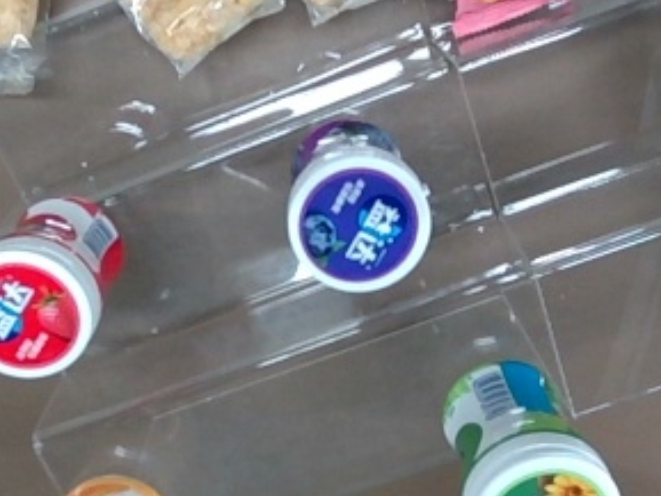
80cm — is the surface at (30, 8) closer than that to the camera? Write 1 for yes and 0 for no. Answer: 1
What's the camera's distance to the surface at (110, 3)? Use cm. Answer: It's 46.7cm away.
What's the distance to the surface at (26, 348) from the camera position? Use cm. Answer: Somewhere near 34.6cm.
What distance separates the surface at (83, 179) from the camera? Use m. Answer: Maybe 0.499m.
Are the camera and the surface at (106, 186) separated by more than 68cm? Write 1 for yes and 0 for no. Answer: 0
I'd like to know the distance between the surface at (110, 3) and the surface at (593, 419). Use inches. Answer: It's about 15.1in.
